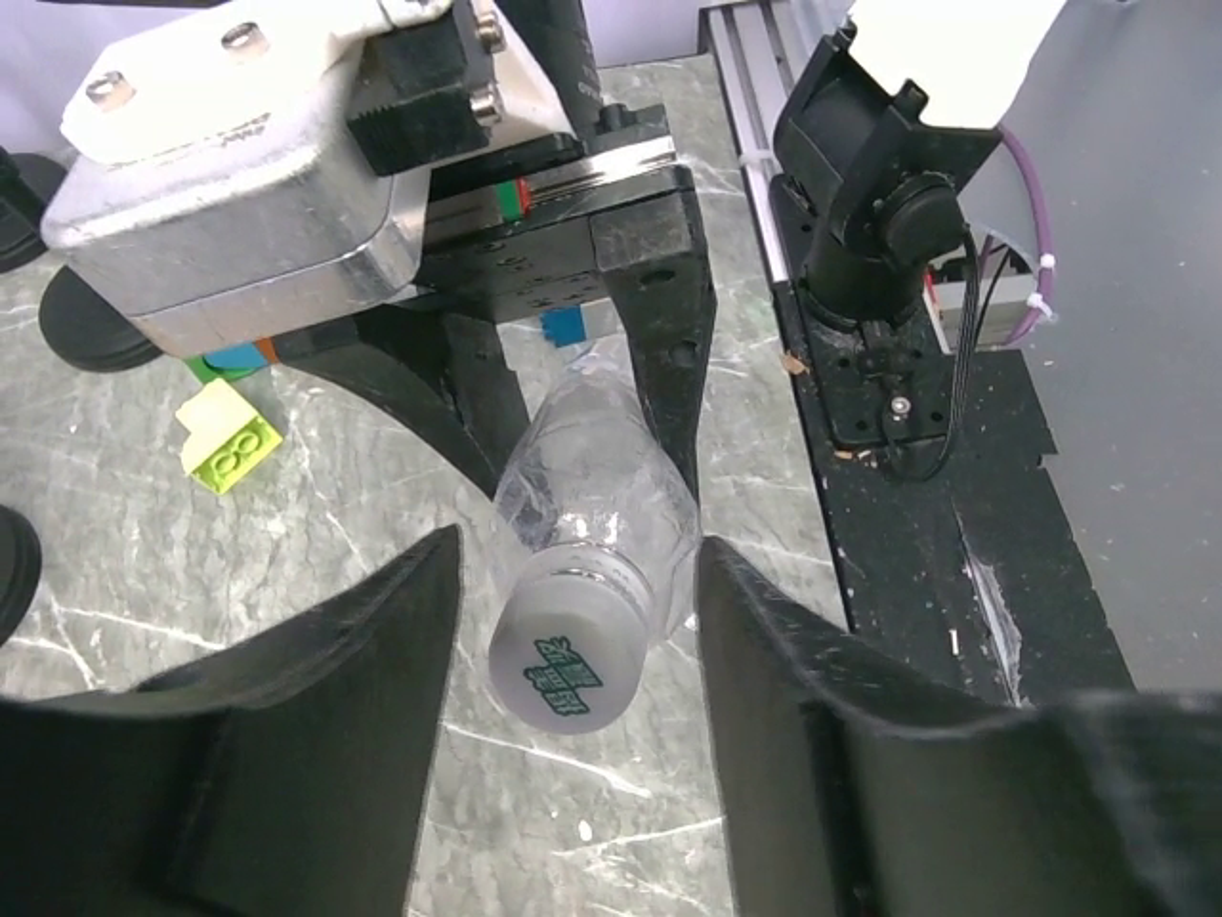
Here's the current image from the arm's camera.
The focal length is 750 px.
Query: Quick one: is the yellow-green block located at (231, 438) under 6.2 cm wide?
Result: yes
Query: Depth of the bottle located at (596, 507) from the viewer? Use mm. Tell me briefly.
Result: The bottle located at (596, 507) has a depth from the camera of 169 mm.
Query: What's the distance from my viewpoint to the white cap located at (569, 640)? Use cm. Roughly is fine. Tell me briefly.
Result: The camera is separated from the white cap located at (569, 640) by 14 cm.
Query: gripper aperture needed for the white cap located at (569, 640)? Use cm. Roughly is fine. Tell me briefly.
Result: The width across the white cap located at (569, 640) works out to 3 cm.
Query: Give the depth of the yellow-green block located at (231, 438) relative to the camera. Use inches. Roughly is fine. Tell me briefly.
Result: Measured from the camera, the yellow-green block located at (231, 438) is 16 in away.
